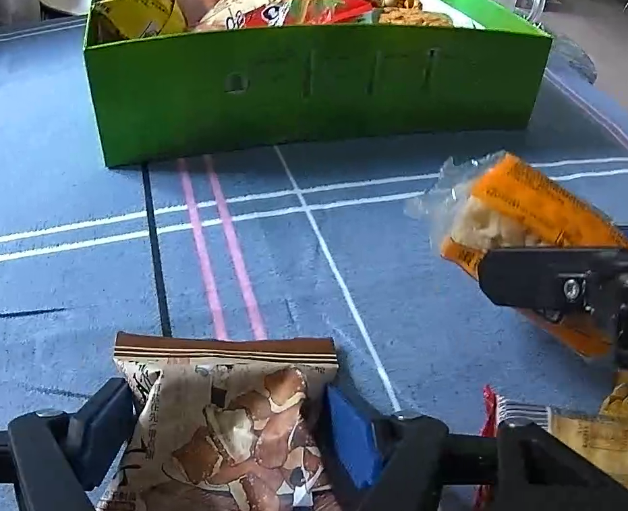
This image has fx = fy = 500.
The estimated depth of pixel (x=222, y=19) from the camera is 0.273 m.
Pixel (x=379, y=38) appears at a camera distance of 0.243 m.
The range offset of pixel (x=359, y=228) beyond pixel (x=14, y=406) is 0.083 m.
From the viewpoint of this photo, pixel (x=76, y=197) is 0.227 m away.
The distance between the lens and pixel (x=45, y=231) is 0.208 m.
